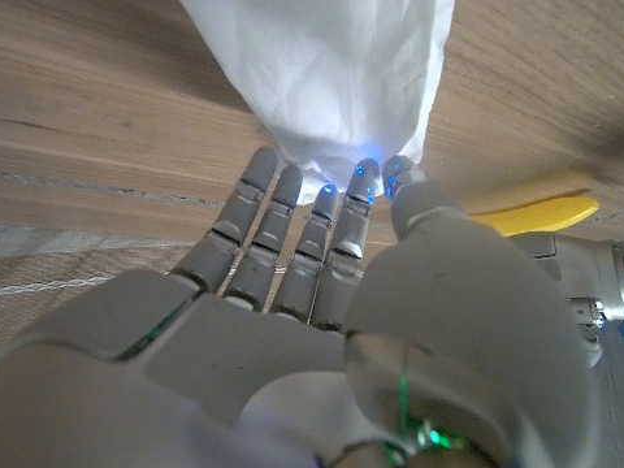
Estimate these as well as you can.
At what distance from the camera does the yellow toy banana at <532, 212> appear? Looks like 35.4 centimetres.
I'd like to know which is nearer the camera: point <56, 181> or point <580, 289>. Point <580, 289> is in front.
Range to point <177, 209>? It's 38.9 centimetres away.
As seen in the photo, which lies farther from the camera: point <602, 170> or point <588, 113>? It would be point <602, 170>.
